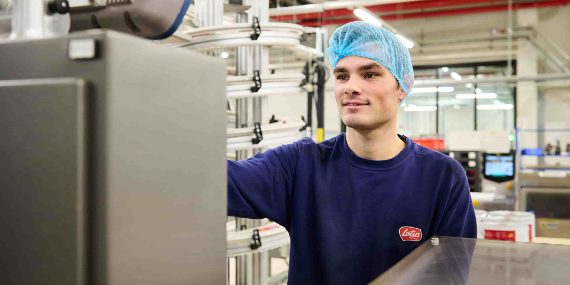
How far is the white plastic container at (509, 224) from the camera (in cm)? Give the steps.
Opposite edges: (476, 223), (535, 227)
True size ≈ 34.9 cm
Size in the image = √((535 - 476)² + (227 - 223)²) = 59 px
Focal length ≈ 470 px
Distance from the camera = focal length · true size / size in the image = 470 · 34.9 / 59 = 278.0 cm
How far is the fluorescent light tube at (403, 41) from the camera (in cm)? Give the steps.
Opposite edges: (395, 34), (413, 46)
True size ≈ 36.3 cm
Size in the image = √((413 - 395)² + (46 - 34)²) = 22 px
Distance from the camera = focal length · true size / size in the image = 470 · 36.3 / 22 = 775.5 cm
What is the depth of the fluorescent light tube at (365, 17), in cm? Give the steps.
Opposite edges: (353, 10), (381, 26)
True size ≈ 41.5 cm
Size in the image = √((381 - 353)² + (26 - 10)²) = 32 px
Distance from the camera = focal length · true size / size in the image = 470 · 41.5 / 32 = 609.5 cm
